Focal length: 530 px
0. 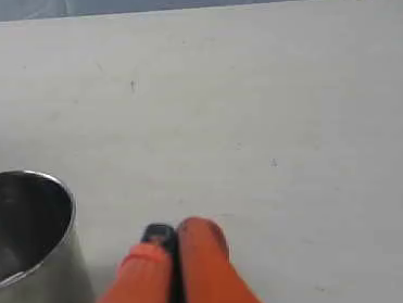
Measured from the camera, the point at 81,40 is 63 cm away.
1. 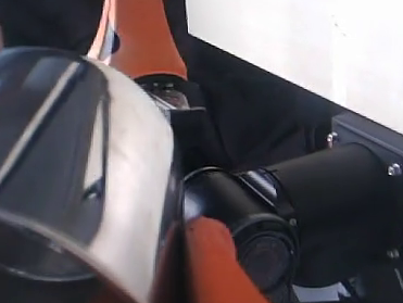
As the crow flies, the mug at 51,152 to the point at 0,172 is 1 cm.
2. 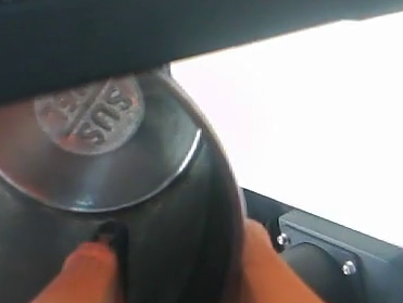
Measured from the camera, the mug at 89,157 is 15 cm away.
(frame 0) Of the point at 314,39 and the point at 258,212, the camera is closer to the point at 258,212.
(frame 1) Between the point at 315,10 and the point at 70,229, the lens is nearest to the point at 70,229.
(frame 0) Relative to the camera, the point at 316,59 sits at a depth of 54 cm.
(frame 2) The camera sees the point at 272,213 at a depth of 50 cm.
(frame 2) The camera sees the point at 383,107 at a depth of 34 cm.
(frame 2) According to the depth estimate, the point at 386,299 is 37 cm from the camera.
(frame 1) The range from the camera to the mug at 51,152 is 9 cm.
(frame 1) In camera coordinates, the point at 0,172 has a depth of 8 cm.
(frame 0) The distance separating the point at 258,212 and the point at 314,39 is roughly 27 cm.
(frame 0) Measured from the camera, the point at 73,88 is 54 cm away.
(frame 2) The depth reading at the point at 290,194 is 46 cm.
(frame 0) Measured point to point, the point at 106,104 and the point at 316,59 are 22 cm apart.
